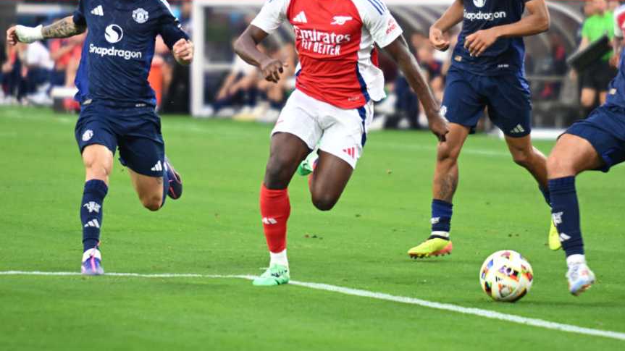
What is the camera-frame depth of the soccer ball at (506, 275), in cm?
1549.2
